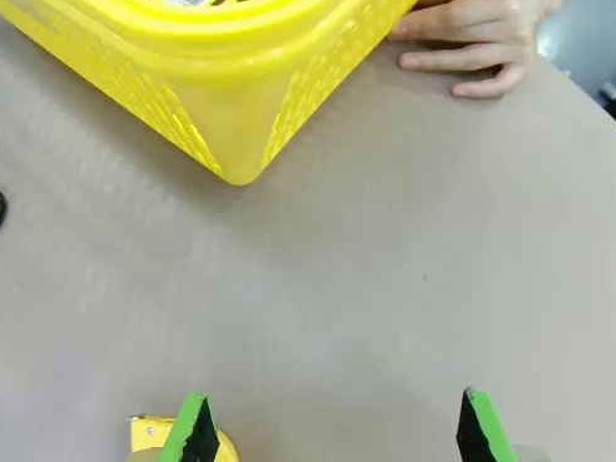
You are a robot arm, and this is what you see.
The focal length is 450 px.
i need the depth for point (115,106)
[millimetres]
About 276 millimetres from the camera.
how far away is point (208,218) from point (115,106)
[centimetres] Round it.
About 10 centimetres apart.
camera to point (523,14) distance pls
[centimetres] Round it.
Roughly 26 centimetres from the viewpoint.
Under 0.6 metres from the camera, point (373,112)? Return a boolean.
True
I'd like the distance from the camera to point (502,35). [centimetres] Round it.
The camera is 27 centimetres from point (502,35).
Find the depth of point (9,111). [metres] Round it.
Maybe 0.27 metres.
